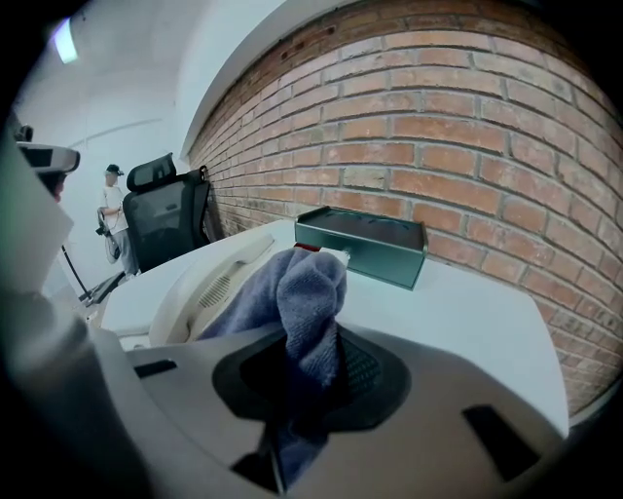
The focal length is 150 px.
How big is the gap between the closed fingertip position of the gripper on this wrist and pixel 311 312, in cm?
3.2

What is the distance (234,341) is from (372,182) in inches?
14.68

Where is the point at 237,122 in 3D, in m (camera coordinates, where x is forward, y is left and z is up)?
(0.557, 0.407, 0.664)

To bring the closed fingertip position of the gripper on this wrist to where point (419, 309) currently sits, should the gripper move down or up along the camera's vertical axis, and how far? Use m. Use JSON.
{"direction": "down", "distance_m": 0.031}

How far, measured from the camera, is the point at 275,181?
1.752 ft

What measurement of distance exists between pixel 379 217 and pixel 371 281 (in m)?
0.159

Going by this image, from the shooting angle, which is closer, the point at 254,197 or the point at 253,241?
the point at 253,241

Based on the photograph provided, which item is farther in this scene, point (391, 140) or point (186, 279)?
point (391, 140)

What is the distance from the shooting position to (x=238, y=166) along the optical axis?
2.242 feet

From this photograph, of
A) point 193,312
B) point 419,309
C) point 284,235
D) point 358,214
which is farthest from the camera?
point 284,235

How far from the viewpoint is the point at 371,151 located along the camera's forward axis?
0.288 metres

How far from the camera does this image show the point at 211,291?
0.455 ft

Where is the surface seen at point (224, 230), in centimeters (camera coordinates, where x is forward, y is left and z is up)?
(123.8, 85.7, 19.4)

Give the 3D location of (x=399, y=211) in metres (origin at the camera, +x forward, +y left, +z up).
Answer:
(0.302, -0.190, 0.092)

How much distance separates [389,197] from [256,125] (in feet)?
2.005

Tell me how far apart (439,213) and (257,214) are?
0.739m

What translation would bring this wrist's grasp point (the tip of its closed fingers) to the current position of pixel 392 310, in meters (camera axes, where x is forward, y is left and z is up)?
(0.078, -0.114, -0.030)

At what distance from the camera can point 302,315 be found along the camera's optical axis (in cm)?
8.0

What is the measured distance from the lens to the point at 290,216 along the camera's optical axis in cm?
55.2

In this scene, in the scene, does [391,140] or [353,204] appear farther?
[353,204]

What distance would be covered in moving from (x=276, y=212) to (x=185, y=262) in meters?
0.393

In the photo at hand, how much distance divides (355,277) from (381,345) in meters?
0.187

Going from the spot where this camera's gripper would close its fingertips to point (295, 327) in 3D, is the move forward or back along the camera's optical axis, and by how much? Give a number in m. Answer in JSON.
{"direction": "back", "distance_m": 0.027}

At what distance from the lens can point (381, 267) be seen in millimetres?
228

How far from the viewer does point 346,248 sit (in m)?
0.252

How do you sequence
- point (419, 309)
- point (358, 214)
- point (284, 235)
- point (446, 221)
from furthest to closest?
1. point (284, 235)
2. point (358, 214)
3. point (446, 221)
4. point (419, 309)

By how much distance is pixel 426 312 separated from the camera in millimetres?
173
